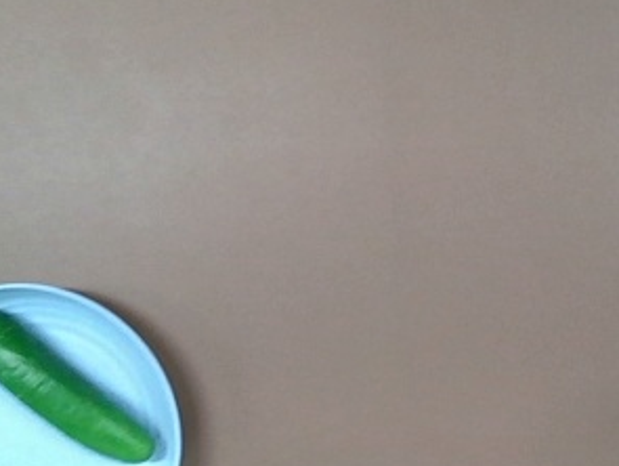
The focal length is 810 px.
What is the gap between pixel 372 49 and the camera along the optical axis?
1.951ft

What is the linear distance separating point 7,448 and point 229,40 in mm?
353

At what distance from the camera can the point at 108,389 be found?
2.029 feet

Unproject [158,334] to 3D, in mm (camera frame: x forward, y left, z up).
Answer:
(622, 113, -78)

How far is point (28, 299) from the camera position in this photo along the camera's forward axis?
62.0 cm

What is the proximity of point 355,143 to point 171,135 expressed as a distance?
0.136 metres

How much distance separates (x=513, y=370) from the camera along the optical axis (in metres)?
0.583

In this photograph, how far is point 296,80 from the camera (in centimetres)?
60.3

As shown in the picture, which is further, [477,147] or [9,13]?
[9,13]

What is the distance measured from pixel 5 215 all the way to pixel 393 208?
29.1cm

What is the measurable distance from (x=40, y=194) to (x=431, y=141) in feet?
0.960

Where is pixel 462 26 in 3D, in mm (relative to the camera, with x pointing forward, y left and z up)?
(585, -110, 146)

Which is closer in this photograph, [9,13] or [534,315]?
[534,315]

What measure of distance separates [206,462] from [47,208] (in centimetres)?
22.5

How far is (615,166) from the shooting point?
1.874 ft

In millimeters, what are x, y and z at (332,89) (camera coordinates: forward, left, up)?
(599, -18, 102)

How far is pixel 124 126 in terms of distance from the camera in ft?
2.040

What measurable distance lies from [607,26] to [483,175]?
135 mm

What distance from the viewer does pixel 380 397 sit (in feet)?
1.962

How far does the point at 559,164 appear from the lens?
0.577m
